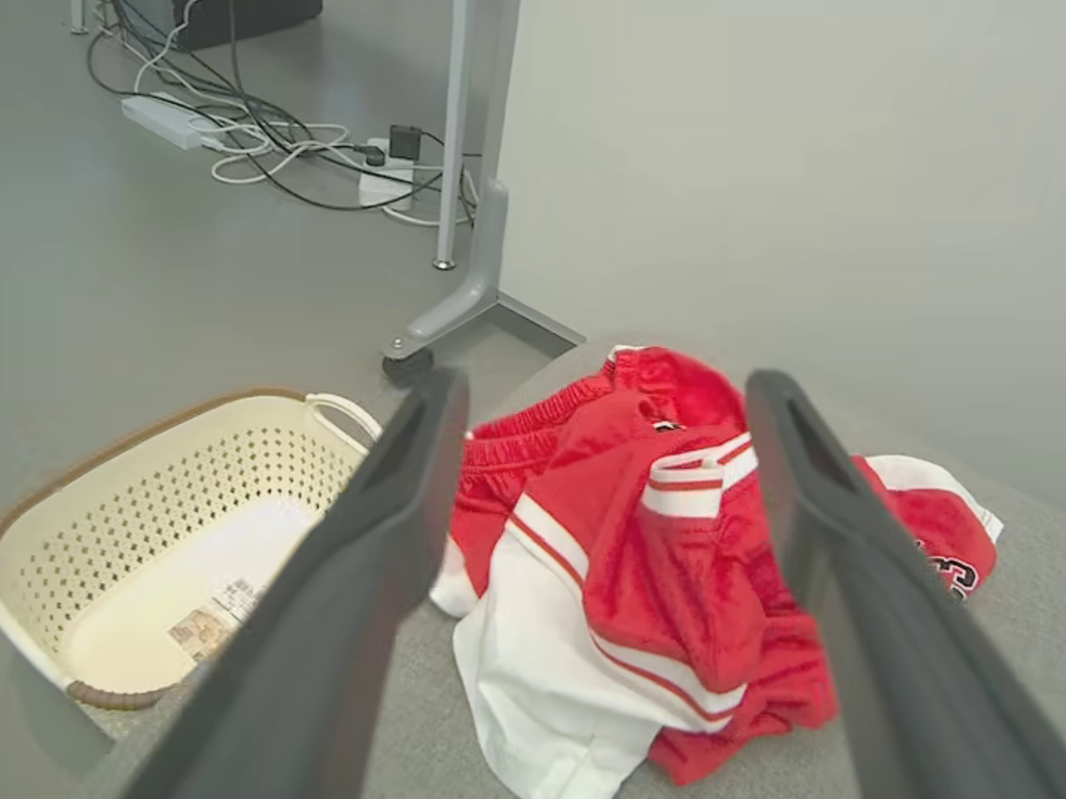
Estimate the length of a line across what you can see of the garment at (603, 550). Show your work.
Actual size ≈ 20.7 cm
Opposite edges: (553, 395), (679, 782)
Size in the image = √((679 - 553)² + (782 - 395)²) = 407 px
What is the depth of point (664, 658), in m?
0.275
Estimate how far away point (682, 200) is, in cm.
85.4
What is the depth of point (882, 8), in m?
0.660
